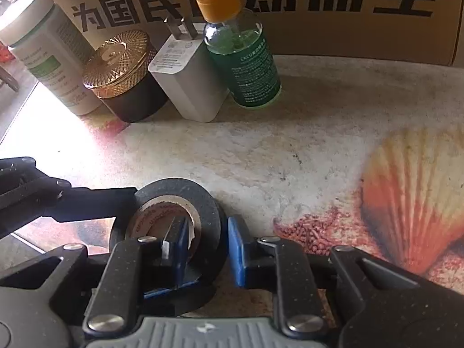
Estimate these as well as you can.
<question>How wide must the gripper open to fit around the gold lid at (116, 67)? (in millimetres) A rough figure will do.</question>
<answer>55 mm</answer>
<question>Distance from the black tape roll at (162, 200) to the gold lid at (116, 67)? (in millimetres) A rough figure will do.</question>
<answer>106 mm</answer>
